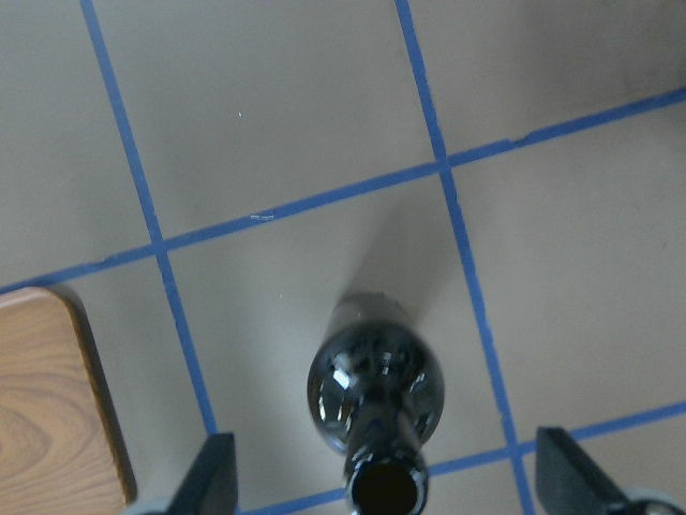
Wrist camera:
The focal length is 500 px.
please estimate depth for pixel (x=14, y=338)
Give it in centimetres.
41.8

please estimate depth for pixel (x=576, y=230)
Give it in centimetres.
39.1

please estimate depth for pixel (x=267, y=255)
Give it in centimetres.
40.5

please estimate depth for pixel (x=122, y=340)
Give it in centimetres.
41.6

please estimate depth for pixel (x=586, y=440)
Give it in centimetres.
40.3

